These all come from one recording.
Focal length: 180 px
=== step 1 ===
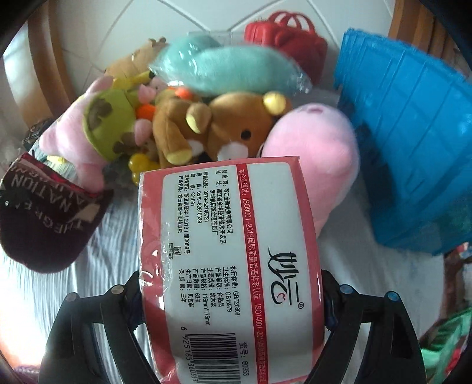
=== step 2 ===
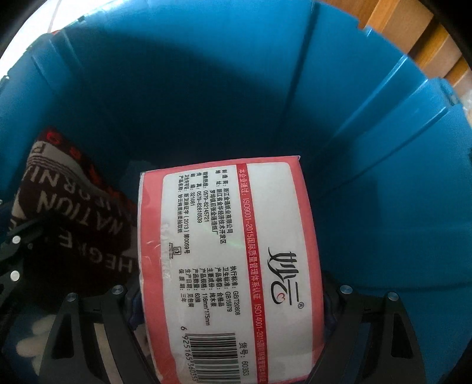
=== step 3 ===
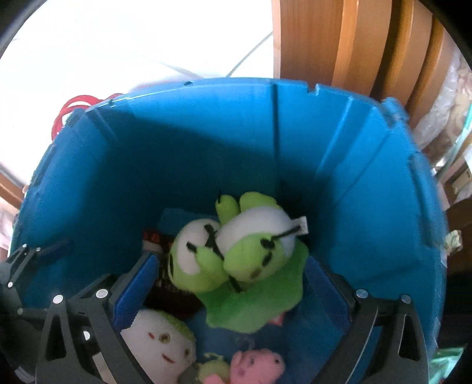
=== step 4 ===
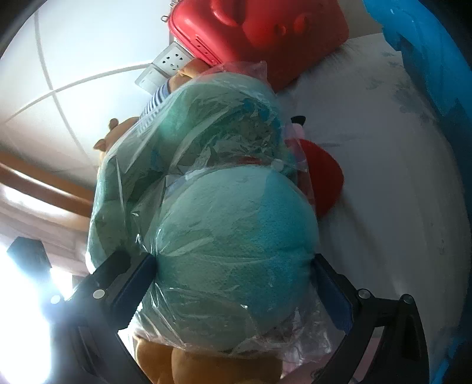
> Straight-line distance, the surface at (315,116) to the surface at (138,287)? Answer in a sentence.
The actual distance between the surface at (315,116) and the surface at (138,287) is close to 11.0 inches.
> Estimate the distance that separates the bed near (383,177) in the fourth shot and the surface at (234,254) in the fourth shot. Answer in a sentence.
The surface at (234,254) in the fourth shot lies at a distance from the bed near (383,177) in the fourth shot of about 7.5 inches.
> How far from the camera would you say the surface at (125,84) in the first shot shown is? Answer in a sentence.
The surface at (125,84) in the first shot shown is at a depth of 13.3 inches.
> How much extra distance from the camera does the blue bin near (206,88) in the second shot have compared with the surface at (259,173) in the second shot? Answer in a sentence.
The blue bin near (206,88) in the second shot is more remote from the camera than the surface at (259,173) in the second shot by 2.6 inches.
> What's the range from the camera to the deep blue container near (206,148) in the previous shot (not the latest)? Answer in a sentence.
Looking through the camera, the deep blue container near (206,148) in the previous shot (not the latest) is about 8.5 inches away.
